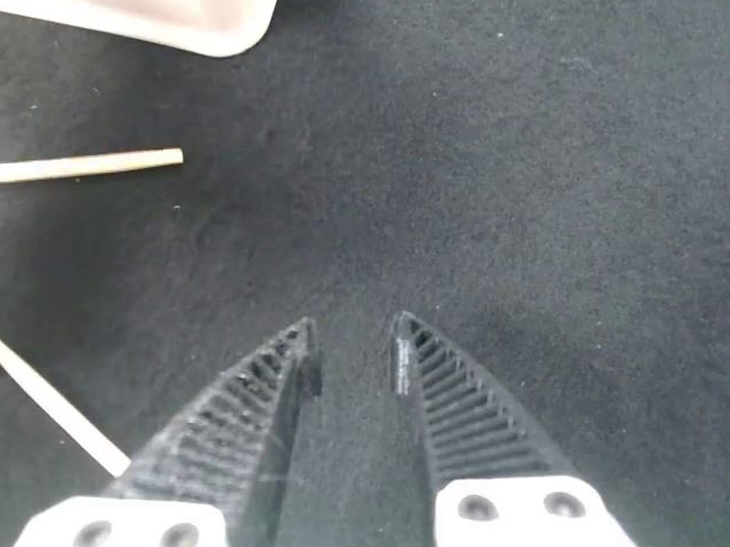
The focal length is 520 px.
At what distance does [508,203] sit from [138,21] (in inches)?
5.97

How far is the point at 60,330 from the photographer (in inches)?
6.87

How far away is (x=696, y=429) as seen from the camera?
167 millimetres

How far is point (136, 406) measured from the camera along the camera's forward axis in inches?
6.66

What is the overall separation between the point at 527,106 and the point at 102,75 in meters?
0.158

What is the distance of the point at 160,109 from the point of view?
19.2 cm

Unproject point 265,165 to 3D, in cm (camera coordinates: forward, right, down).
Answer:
(18.8, -3.5, -3.9)

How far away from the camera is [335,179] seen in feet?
0.612

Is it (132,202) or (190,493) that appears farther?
(132,202)

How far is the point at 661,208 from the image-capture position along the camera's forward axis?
183mm

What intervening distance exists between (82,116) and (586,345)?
0.194m

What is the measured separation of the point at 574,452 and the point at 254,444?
0.115 metres

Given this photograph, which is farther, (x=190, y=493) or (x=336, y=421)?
(x=336, y=421)

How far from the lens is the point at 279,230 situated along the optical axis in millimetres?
182

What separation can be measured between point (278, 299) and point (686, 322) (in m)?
0.135

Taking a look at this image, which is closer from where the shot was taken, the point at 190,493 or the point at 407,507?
the point at 190,493

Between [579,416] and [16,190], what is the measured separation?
206 mm

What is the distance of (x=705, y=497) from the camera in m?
0.163

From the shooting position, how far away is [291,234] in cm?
18.2

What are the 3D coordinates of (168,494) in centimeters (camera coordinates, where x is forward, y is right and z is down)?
(8.3, -3.1, 3.5)

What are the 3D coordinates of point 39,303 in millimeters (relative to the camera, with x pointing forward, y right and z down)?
(177, -109, 10)
